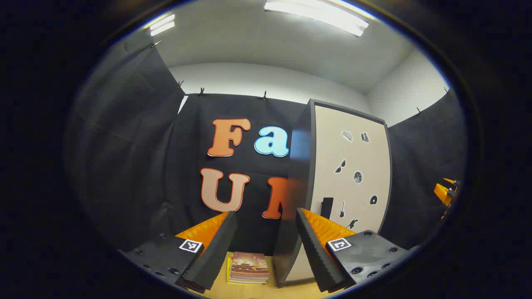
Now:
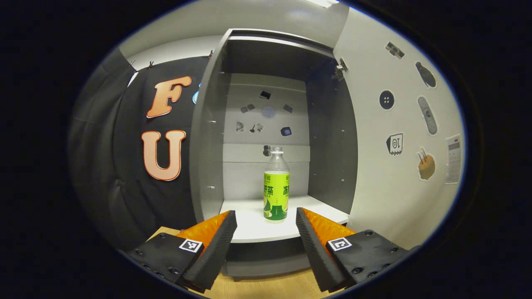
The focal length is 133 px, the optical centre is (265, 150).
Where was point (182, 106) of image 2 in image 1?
[244, 151]
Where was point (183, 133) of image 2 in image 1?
[247, 178]
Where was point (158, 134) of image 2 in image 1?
[220, 174]
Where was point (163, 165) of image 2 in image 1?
[222, 200]
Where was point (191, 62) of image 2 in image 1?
[248, 101]
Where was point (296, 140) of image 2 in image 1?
hidden
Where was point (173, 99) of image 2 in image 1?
[235, 143]
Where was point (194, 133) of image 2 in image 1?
[308, 205]
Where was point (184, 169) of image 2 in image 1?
[245, 206]
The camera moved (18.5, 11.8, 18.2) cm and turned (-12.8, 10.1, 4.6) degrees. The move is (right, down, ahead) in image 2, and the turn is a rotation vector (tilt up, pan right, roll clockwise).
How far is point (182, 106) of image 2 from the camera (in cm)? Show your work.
Match in image 1: (244, 151)
Lens distortion: too large to triangulate
Depth by eye ≈ 59.4 cm
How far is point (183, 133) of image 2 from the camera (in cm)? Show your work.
Match in image 1: (247, 178)
Lens distortion: too large to triangulate
Depth by eye ≈ 58.0 cm
